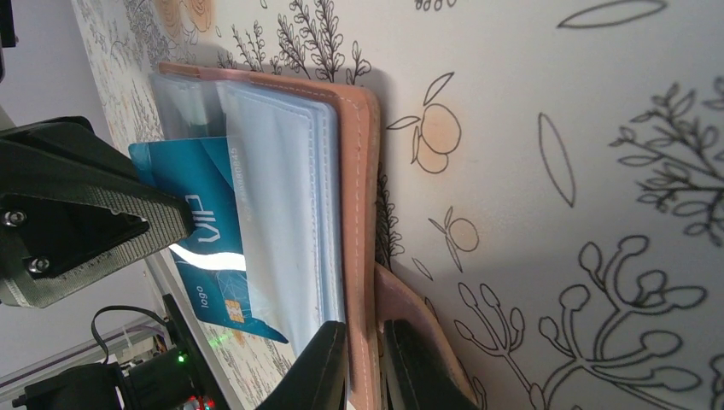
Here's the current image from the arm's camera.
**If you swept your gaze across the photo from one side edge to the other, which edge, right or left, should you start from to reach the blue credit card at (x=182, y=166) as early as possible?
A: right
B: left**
B: left

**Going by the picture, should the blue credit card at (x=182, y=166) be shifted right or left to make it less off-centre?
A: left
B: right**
B: right

